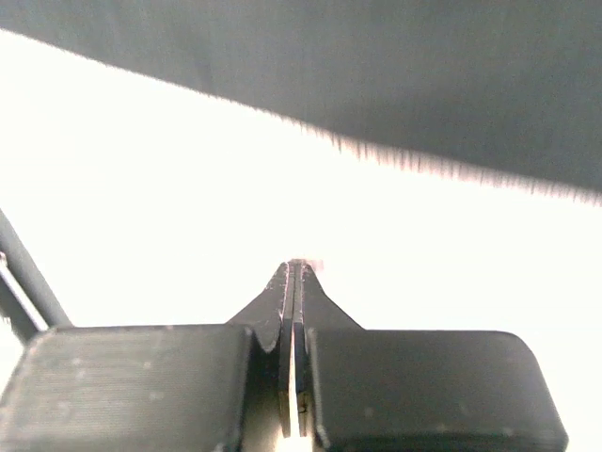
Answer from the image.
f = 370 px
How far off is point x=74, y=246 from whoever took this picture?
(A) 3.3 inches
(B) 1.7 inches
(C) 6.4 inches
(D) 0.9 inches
C
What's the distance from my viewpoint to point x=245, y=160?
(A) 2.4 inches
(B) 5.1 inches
B
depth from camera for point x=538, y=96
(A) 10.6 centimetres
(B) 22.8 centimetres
A
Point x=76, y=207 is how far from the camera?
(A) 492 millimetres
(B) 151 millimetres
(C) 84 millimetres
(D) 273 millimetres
B
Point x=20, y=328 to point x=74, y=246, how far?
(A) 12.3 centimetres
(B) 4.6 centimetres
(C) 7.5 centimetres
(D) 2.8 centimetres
C
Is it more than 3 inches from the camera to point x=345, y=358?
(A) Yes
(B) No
B
